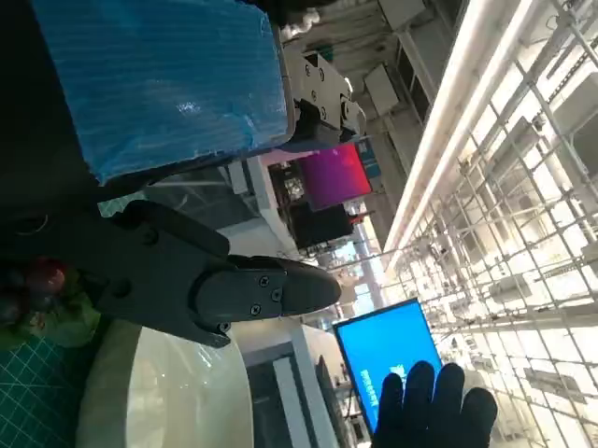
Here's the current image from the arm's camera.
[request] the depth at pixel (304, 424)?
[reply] 1.35 m
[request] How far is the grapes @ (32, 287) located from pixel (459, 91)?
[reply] 4.06 m
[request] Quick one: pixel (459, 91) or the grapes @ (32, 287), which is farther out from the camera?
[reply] Pixel (459, 91)
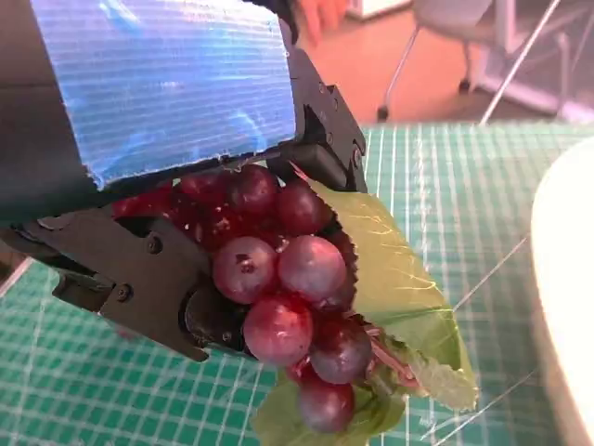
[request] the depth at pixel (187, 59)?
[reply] 0.06 m
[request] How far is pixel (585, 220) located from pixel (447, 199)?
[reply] 0.07 m
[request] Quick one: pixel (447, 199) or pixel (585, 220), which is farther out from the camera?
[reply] Pixel (447, 199)
